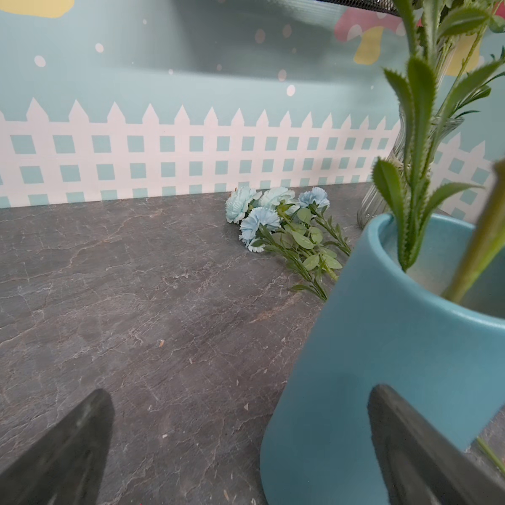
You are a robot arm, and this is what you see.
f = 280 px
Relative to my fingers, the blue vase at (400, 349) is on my right.
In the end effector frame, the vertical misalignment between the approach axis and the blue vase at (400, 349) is 1 cm up.
